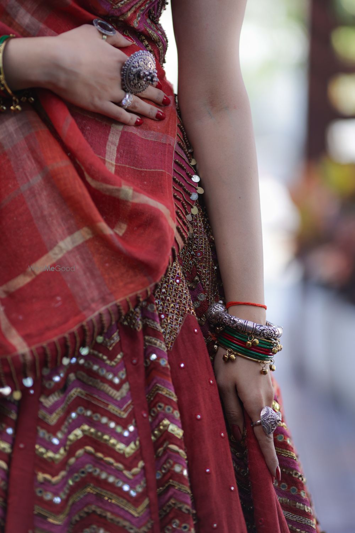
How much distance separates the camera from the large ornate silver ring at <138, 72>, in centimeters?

82.9 cm

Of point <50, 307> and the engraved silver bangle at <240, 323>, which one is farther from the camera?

The engraved silver bangle at <240, 323>

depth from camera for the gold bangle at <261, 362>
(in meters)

0.868 m

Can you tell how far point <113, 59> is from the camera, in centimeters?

81.8 cm

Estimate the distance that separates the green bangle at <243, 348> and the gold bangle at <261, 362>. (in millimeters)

25 mm

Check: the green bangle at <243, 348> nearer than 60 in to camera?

Yes

